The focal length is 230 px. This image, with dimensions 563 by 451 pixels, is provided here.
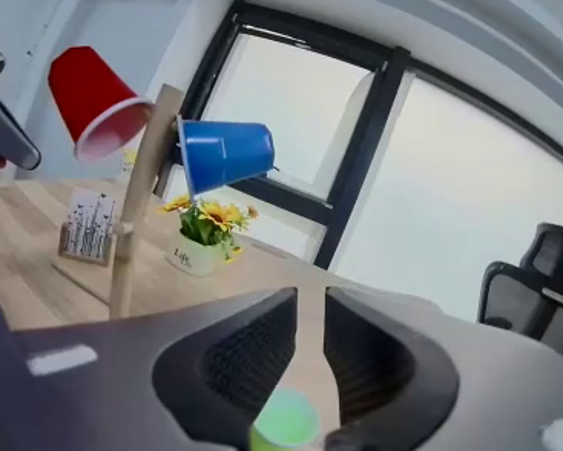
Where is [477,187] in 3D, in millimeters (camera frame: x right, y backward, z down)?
(1018, -946, -152)

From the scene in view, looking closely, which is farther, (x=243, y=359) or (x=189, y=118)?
(x=189, y=118)

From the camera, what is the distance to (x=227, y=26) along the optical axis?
919mm

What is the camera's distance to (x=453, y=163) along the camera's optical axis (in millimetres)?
945

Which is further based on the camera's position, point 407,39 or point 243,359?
point 407,39

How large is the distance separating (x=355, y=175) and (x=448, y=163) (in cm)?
51.6

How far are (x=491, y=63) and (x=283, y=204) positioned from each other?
1.14 metres

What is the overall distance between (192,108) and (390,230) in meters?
1.17

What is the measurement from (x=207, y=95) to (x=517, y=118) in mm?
1714

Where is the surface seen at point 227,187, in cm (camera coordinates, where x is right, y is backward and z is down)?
(-27.1, -114.6, -18.2)

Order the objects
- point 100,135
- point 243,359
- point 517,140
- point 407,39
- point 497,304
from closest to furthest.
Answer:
point 243,359
point 100,135
point 497,304
point 407,39
point 517,140

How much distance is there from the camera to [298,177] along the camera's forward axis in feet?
3.69

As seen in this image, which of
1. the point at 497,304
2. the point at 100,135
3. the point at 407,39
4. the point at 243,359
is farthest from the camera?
the point at 407,39

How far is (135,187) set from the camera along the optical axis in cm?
17.9

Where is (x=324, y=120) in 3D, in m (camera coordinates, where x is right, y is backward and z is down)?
(0.206, -1.038, -0.513)

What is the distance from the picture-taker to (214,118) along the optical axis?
113.1cm

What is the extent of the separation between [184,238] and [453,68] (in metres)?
1.29

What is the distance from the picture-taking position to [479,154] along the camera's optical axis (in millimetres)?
908

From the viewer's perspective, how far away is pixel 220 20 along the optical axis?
0.89 metres

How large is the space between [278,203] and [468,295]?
1.17 meters

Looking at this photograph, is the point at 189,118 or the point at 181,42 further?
the point at 189,118

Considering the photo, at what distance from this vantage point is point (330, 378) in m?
0.38

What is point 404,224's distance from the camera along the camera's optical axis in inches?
41.19
